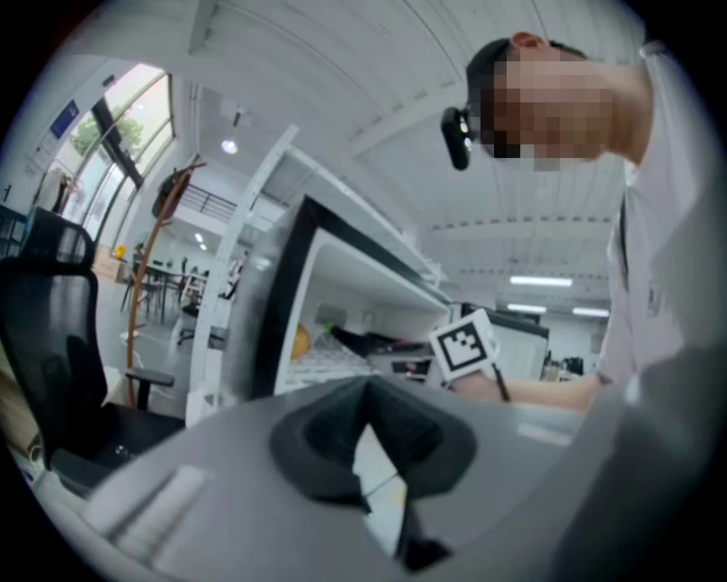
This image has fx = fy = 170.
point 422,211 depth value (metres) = 2.386
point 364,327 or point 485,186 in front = point 364,327
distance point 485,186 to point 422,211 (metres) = 0.987
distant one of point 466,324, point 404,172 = point 404,172
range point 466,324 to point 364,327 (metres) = 0.318
